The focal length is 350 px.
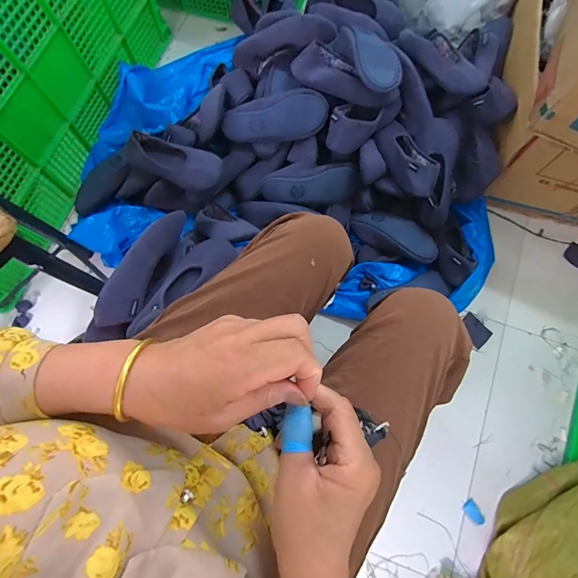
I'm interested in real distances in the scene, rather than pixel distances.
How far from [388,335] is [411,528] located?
2.087 ft

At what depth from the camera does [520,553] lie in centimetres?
71.4

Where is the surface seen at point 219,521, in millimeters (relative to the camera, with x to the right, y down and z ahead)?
(-50, 168, 250)

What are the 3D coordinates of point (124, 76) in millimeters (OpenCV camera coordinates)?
(-464, -597, 976)

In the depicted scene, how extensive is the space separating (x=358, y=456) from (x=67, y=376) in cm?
20.1

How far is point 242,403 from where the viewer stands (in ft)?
0.737

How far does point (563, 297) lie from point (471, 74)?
2.051 feet

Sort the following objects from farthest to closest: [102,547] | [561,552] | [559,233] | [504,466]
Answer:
1. [559,233]
2. [504,466]
3. [561,552]
4. [102,547]

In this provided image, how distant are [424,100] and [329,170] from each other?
28.6 cm

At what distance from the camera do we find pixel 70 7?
0.813 metres

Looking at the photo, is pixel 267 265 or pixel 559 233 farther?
pixel 559 233

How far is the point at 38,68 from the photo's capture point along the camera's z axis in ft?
2.536

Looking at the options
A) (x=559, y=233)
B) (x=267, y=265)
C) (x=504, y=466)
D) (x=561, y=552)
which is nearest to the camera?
(x=267, y=265)

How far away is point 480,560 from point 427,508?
14.1cm

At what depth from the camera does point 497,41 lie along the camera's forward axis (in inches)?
36.24

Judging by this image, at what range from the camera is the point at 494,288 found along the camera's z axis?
3.090ft

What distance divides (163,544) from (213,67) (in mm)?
1228

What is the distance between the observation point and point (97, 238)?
85.6 cm

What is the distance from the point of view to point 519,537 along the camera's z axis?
724 millimetres

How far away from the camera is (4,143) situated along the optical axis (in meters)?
0.768

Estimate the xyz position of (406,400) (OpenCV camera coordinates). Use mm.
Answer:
(133, 125, 391)

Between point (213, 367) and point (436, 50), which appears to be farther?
point (436, 50)

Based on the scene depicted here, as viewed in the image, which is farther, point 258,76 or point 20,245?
point 258,76
